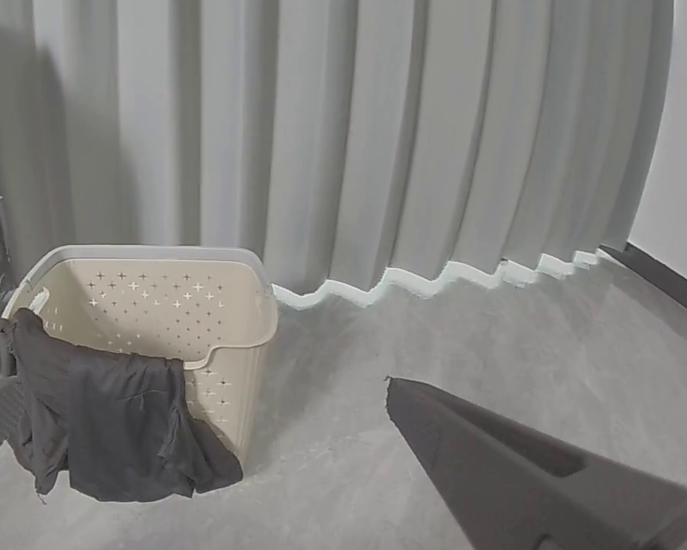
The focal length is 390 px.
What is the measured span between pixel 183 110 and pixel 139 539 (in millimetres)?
880

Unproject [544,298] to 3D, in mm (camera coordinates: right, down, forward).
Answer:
(692, 99, 1399)

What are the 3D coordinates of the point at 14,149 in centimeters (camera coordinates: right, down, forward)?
(-78.1, -28.2, 69.4)

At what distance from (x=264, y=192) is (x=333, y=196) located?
18.9 centimetres

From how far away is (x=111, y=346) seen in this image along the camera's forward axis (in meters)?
0.71

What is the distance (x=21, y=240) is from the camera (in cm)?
80.0

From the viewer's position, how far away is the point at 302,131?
94.9cm

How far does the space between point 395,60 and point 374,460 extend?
2.940 feet

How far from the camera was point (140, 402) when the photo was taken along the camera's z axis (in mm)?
457

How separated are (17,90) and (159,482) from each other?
909mm

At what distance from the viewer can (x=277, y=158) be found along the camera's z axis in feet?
3.23

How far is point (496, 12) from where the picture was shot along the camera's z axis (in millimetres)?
964

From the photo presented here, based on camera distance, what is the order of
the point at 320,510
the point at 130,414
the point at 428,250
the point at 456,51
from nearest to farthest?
the point at 130,414
the point at 320,510
the point at 456,51
the point at 428,250

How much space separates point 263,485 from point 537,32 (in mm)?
1284

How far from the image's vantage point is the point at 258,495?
2.204 feet

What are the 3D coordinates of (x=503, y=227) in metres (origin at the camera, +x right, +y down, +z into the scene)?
(0.532, -0.138, 1.338)

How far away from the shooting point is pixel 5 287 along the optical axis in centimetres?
69.3

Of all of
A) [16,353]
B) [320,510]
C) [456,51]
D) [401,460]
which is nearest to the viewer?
[16,353]

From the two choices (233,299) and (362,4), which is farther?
(362,4)

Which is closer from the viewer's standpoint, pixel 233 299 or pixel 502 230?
pixel 233 299

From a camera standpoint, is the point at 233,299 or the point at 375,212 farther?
the point at 375,212

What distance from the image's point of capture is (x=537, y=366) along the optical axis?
3.599 feet

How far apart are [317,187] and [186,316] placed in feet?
1.62
